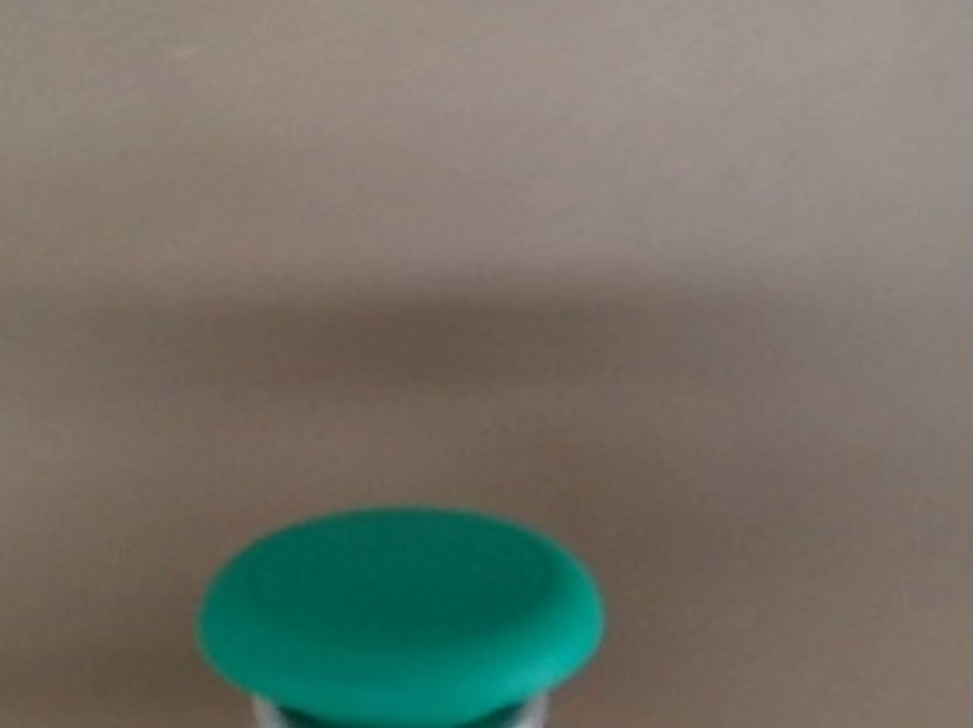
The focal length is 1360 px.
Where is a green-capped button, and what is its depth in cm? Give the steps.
Position in the image: (400, 628)
Opposite edges: (201, 628), (600, 628)
Size in the image = 600 - 201 = 399 px
True size: about 4.1 cm
Distance from the camera = focal length * true size / size in the image = 1360 * 4.1 / 399 = 14.0 cm
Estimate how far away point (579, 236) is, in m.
0.36
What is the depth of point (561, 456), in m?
0.38
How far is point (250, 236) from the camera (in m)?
0.37
